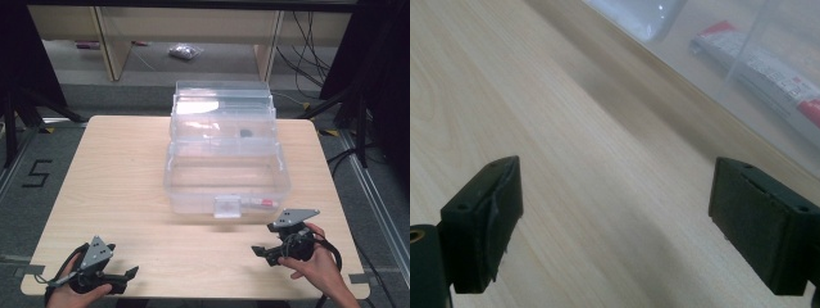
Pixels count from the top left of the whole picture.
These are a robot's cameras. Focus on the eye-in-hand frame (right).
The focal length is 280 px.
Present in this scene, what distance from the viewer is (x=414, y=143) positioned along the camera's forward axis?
0.17 meters

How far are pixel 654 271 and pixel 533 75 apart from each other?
148mm

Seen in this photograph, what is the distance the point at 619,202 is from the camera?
152 millimetres

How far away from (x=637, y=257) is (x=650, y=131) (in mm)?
74

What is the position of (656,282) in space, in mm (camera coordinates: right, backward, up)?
(20, -134, -61)

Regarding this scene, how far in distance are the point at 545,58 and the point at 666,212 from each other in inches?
5.44

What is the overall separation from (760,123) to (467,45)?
0.22 metres

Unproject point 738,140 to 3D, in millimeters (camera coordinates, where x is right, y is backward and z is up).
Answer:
(72, -170, 8)

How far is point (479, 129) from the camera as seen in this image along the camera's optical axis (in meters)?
0.17

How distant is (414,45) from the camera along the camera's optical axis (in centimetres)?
21.0

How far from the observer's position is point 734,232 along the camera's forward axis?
0.09 m

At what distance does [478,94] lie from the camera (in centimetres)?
18.8

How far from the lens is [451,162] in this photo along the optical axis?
0.16 meters

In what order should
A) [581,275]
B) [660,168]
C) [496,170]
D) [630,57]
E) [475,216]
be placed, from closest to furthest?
[475,216] < [496,170] < [581,275] < [660,168] < [630,57]

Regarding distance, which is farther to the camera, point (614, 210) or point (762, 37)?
point (762, 37)

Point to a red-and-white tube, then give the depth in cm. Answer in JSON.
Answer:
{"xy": [782, 80], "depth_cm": 16.8}

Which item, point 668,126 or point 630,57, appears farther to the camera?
point 630,57

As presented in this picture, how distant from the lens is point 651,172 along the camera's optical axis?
160 mm
